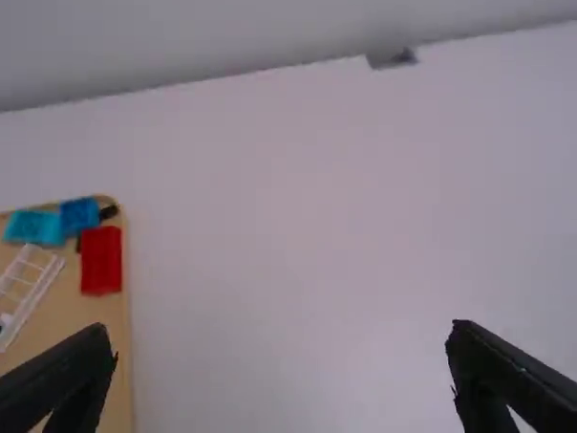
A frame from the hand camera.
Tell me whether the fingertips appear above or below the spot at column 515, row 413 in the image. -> above
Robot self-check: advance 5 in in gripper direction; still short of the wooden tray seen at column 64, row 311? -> yes
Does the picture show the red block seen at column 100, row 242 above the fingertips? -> yes
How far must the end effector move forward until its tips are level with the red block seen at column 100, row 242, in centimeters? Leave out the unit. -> 24.4
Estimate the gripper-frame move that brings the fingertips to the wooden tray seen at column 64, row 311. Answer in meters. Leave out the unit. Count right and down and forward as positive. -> -0.208, 0.174, 0.206
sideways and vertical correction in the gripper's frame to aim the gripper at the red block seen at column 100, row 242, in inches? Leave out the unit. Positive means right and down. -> -7.0, 4.7
